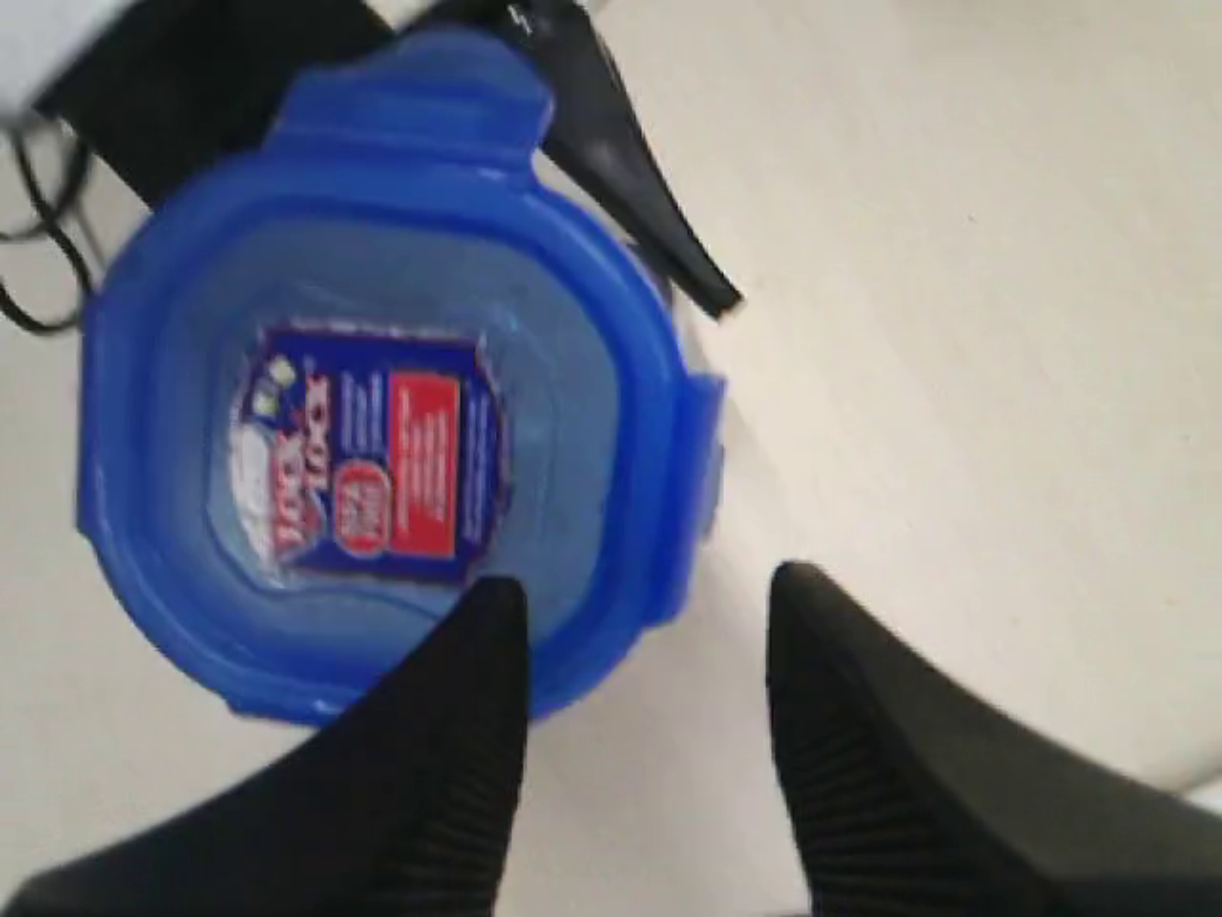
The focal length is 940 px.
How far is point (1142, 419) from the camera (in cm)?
29.7
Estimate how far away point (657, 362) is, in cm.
12.2
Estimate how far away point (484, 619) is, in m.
0.101
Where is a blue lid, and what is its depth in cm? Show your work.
Pixel: (384, 377)
Endpoints: (113, 584), (641, 268)
Size in the image = √((641 − 113)² + (584 − 268)²) = 615 px
Real size ≈ 7.9 cm
Distance from the camera = focal length × real size / size in the image = 940 × 7.9 / 615 = 12.1 cm
